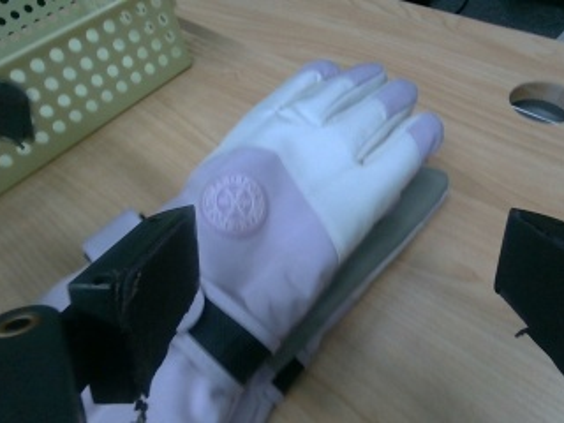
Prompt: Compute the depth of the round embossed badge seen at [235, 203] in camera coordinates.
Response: 7 inches

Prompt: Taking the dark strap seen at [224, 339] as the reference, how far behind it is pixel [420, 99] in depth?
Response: 6 inches

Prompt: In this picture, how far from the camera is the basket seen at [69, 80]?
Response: 12 inches

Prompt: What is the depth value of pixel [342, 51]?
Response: 14 inches

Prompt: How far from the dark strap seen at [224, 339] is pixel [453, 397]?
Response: 4 inches

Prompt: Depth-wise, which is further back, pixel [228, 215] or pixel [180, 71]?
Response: Pixel [180, 71]

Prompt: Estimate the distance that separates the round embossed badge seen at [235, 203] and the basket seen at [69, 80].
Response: 8 inches

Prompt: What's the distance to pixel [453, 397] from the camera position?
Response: 7 inches

